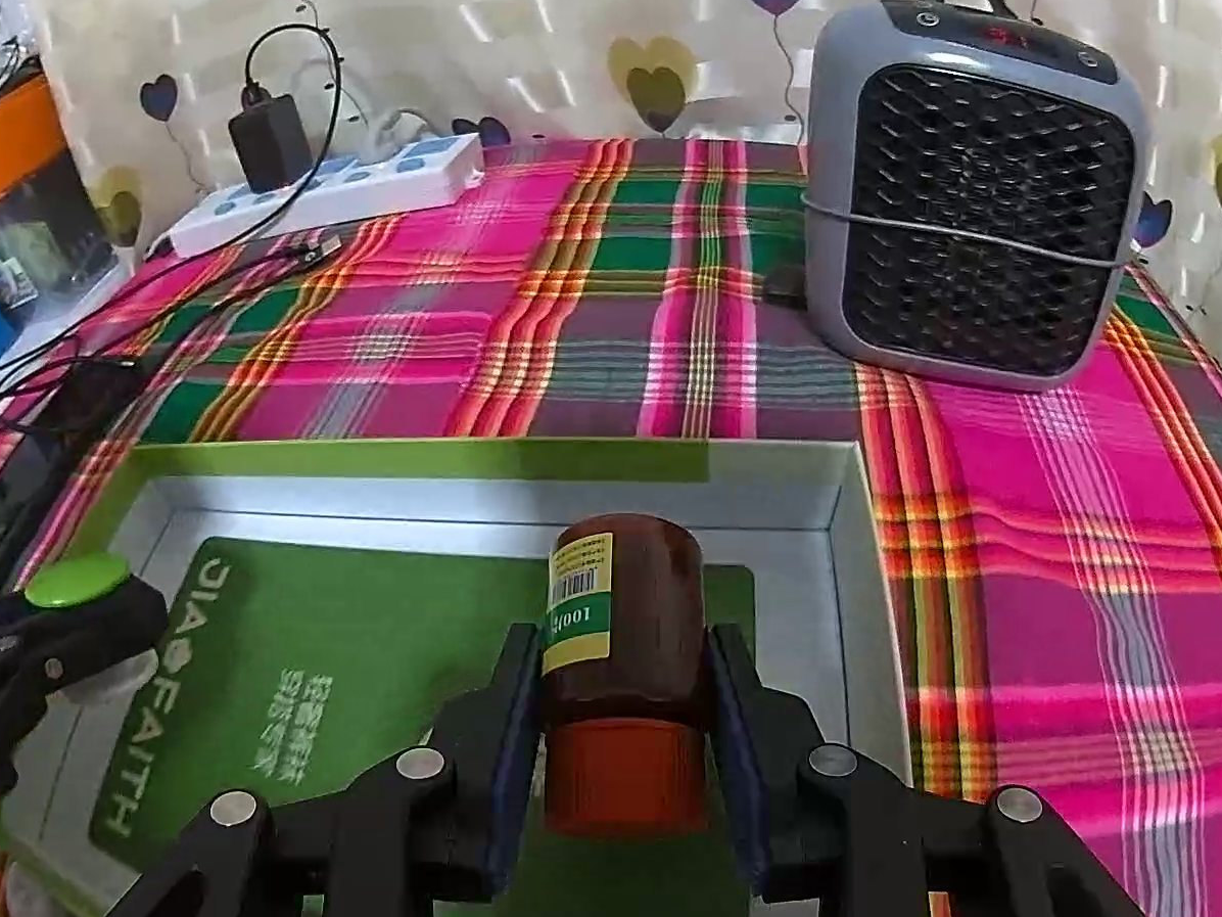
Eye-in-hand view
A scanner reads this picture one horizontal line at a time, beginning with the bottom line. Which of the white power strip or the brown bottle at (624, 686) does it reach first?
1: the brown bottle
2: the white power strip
1: the brown bottle
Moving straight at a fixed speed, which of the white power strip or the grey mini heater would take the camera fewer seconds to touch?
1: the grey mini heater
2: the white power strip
1: the grey mini heater
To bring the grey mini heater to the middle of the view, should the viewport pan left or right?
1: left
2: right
2: right
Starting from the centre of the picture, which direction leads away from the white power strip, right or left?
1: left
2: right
2: right
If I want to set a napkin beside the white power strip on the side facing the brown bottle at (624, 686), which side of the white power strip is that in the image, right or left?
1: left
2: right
2: right
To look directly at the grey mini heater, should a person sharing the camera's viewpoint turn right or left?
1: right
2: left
1: right
